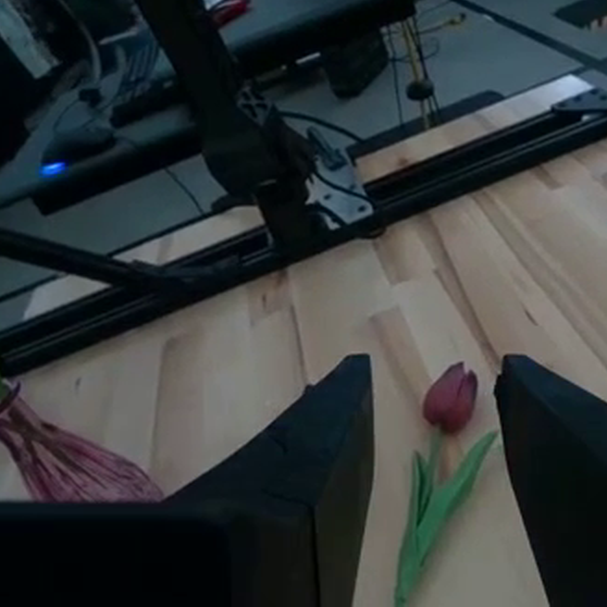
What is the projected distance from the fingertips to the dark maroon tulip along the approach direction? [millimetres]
247mm.
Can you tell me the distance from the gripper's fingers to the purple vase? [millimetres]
350mm.
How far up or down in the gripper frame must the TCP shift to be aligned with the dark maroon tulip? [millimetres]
Down: 158mm.
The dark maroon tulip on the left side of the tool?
No.
